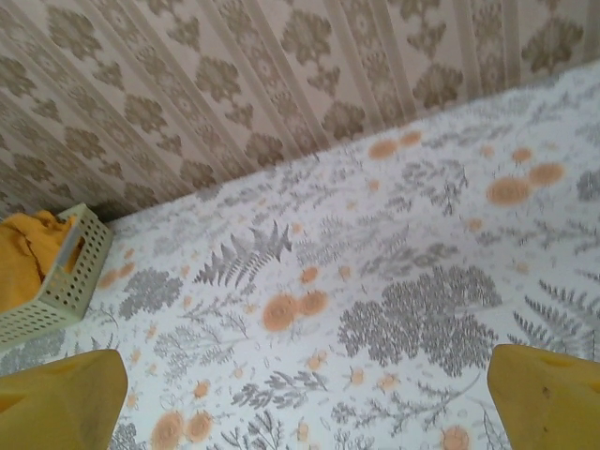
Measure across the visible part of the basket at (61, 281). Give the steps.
True size ≈ 23.2 cm
Edge pixels: (25, 341), (98, 219)
Size in pixels = √((98 - 25)² + (341 - 219)²) = 142 px
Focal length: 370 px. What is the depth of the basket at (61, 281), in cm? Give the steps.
Distance = focal length · true size / size in pixels = 370 · 23.2 / 142 = 60.5 cm
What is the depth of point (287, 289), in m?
0.437
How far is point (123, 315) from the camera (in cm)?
54.2
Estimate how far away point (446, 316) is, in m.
0.335
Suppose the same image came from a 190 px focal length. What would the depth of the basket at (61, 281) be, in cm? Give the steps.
Distance = focal length · true size / size in pixels = 190 · 23.2 / 142 = 31.0 cm
